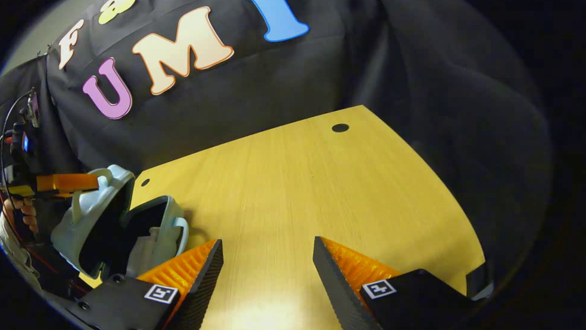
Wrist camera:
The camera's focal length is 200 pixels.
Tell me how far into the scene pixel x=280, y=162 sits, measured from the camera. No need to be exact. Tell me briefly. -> 21 inches from the camera.
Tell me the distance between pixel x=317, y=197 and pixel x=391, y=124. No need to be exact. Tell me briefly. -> approx 25 inches
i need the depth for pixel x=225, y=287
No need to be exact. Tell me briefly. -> 10 inches or so.
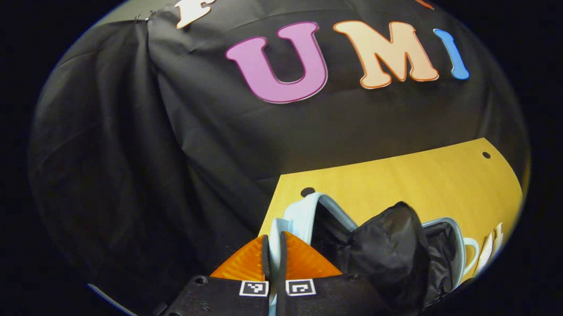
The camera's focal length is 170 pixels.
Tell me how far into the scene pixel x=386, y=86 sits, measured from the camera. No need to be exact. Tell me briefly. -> 16 inches from the camera.
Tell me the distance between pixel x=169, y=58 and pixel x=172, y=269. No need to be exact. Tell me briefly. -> approx 41 inches
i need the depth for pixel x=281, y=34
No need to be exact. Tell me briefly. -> 15 inches or so.
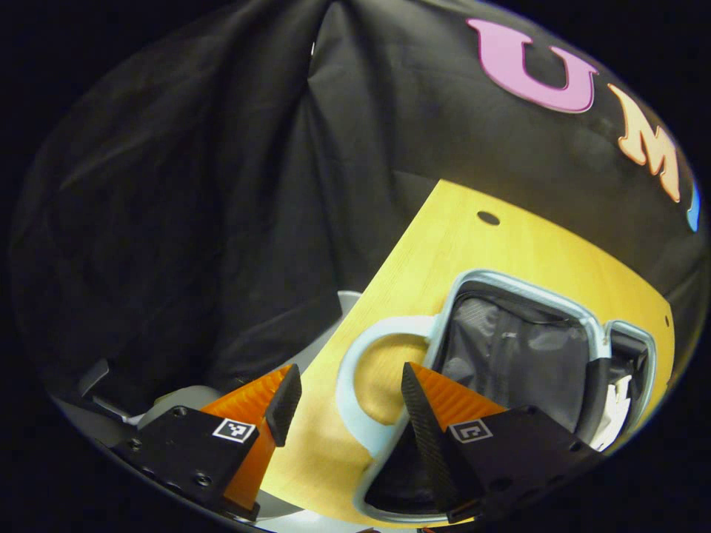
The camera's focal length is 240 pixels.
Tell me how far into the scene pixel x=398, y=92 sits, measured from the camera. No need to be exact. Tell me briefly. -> 18 inches from the camera.
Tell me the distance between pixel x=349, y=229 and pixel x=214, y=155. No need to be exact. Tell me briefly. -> approx 21 inches
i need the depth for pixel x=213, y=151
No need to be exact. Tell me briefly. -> 15 inches or so.
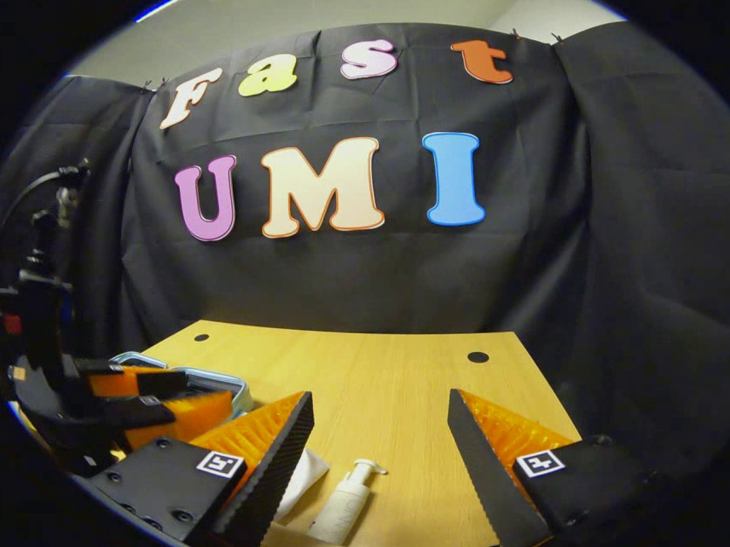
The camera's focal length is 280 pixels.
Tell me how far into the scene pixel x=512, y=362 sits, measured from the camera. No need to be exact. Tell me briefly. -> 22 inches from the camera.
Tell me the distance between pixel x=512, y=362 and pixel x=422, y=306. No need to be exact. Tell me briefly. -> approx 13 inches
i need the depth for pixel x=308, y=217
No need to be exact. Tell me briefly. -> 32 inches or so.
